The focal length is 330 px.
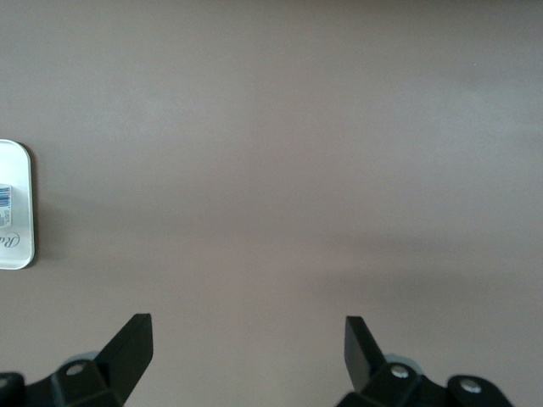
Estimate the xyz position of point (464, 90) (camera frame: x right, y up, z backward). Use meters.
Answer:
(0.314, 0.189, -0.535)

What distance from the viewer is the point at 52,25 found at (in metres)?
0.518

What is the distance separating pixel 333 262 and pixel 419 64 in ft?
1.176

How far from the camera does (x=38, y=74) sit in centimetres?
52.8

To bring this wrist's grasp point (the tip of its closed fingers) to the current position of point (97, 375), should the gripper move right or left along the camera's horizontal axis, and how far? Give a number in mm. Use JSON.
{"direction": "left", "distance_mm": 47}

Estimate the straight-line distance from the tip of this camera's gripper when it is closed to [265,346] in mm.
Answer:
479

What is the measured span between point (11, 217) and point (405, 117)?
2.252 feet

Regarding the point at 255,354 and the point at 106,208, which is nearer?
the point at 106,208

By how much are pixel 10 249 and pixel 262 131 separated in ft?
1.582

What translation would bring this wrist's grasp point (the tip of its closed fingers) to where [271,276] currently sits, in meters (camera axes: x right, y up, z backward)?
(0.008, -0.067, -0.416)

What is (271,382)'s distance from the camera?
24.02 inches

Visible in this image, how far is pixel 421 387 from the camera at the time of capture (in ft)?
0.329

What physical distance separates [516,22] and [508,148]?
199 millimetres

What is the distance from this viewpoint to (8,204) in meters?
0.551

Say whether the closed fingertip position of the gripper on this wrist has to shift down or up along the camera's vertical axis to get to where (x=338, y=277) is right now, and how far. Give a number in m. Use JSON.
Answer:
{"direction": "down", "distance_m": 0.069}

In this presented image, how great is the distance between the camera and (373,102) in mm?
537

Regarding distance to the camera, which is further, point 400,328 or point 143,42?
point 400,328

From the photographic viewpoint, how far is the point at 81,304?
586 mm

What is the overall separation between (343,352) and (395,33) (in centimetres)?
55.7

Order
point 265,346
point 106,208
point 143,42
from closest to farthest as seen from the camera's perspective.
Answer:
1. point 143,42
2. point 106,208
3. point 265,346

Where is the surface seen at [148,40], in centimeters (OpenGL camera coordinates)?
(-20.0, 26.4, -52.2)

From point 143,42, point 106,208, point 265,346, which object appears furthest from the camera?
point 265,346

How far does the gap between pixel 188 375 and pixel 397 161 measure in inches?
21.20

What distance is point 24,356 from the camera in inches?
23.60

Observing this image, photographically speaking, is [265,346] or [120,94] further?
[265,346]

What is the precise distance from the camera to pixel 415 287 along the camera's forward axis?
0.584m

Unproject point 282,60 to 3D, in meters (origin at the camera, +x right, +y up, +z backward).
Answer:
(0.015, 0.233, -0.527)
